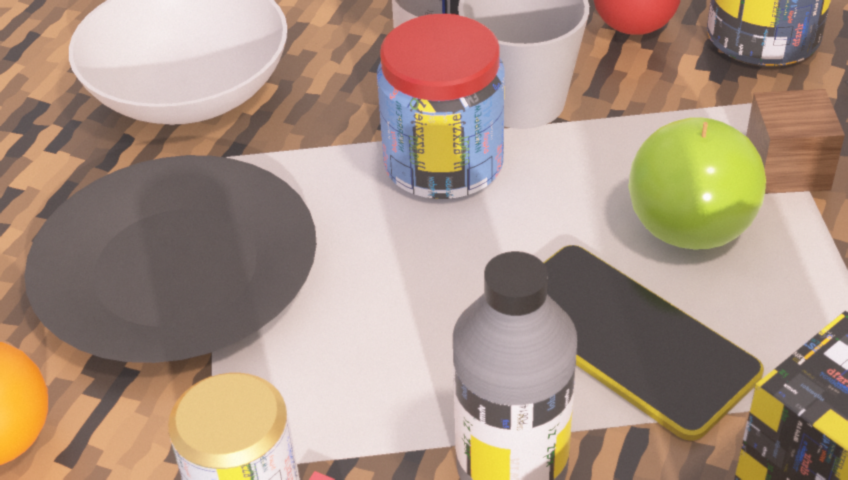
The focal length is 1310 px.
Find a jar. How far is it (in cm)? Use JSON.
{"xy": [441, 106], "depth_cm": 81.0}
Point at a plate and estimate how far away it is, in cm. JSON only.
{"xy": [170, 258], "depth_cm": 83.4}
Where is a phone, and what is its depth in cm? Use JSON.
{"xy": [649, 346], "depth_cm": 76.2}
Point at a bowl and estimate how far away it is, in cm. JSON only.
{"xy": [177, 55], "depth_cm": 98.7}
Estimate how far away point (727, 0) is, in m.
0.934
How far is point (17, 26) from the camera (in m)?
1.029
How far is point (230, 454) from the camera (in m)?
0.565
